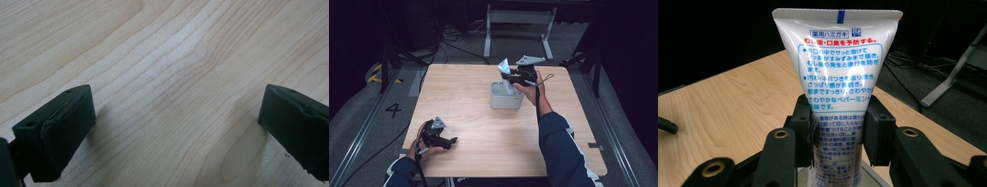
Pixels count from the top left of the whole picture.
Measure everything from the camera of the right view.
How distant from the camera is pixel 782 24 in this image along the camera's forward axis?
81 millimetres

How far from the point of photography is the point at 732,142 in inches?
11.78

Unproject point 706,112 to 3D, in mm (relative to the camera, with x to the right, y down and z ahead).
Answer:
(-240, 40, 347)

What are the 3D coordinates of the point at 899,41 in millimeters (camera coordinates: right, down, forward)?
(875, -581, 1896)

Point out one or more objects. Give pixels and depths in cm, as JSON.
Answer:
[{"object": "white toothpaste tube", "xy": [840, 73], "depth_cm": 7.8}]

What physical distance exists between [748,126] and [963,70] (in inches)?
82.19

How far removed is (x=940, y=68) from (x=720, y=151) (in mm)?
1975

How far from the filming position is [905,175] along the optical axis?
64 millimetres

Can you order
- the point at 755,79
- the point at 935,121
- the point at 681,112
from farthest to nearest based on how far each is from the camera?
the point at 935,121
the point at 755,79
the point at 681,112

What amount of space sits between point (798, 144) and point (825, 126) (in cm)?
1.6

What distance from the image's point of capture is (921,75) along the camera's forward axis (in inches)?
62.89

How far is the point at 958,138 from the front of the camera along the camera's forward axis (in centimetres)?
31.9

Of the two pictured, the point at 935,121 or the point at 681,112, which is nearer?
the point at 681,112

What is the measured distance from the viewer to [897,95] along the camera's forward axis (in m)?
1.415

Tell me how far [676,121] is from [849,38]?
15.66 inches

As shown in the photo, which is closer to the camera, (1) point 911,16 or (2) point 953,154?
(2) point 953,154

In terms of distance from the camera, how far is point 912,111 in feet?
1.206

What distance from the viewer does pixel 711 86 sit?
1.326 feet
